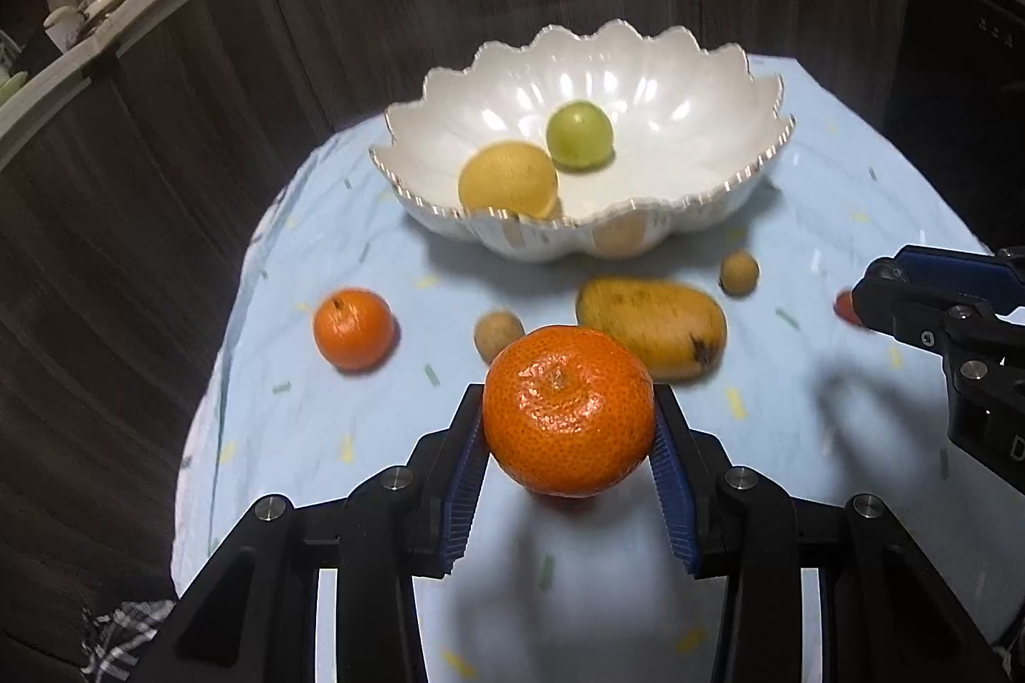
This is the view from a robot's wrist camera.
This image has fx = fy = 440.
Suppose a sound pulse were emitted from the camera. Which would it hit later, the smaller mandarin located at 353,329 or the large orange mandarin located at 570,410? the smaller mandarin
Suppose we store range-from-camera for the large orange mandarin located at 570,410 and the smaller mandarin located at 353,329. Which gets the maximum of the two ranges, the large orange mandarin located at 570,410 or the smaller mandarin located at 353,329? the smaller mandarin
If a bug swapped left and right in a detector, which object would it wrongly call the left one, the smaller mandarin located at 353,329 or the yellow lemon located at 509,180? the yellow lemon
